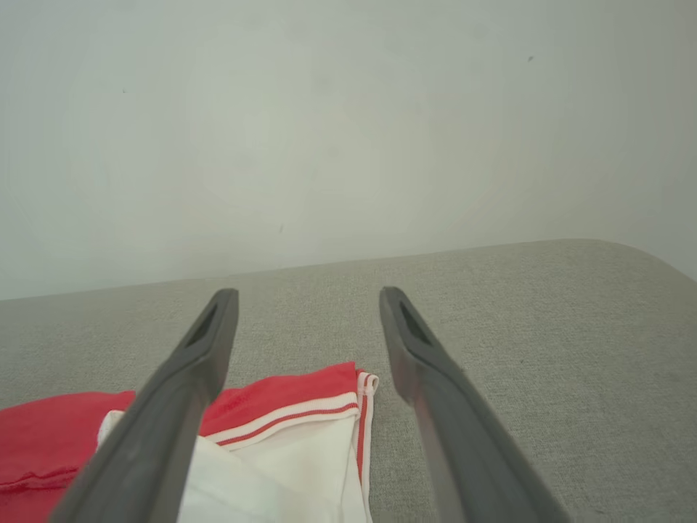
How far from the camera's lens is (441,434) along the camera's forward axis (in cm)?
6.9

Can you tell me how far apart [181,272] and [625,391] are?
600 millimetres

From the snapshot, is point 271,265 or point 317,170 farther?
point 271,265

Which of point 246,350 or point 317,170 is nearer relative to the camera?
point 246,350

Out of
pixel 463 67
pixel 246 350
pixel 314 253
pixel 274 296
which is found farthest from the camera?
pixel 314 253

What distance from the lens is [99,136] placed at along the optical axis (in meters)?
0.50

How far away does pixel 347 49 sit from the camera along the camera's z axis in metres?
0.46

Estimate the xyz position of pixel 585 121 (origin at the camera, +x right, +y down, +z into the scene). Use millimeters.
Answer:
(320, -189, 498)

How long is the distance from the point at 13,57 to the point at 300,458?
0.65 meters

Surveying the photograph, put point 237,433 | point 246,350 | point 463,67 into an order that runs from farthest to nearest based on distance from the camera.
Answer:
1. point 463,67
2. point 246,350
3. point 237,433

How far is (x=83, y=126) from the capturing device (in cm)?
49.1

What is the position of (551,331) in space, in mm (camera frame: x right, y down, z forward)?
(156, 54, 285)

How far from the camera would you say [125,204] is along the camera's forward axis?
54.5 cm

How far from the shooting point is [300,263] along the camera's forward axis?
1.955ft

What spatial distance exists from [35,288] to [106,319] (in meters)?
0.42

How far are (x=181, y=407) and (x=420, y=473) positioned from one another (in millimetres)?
169

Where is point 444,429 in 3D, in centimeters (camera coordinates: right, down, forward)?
(1.8, 3.2, 7.0)

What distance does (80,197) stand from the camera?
539 mm

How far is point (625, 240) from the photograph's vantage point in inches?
22.70

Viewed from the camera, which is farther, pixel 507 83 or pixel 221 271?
pixel 221 271

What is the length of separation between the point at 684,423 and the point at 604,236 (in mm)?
435

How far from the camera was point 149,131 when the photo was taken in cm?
49.7

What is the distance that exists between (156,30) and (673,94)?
0.69 meters
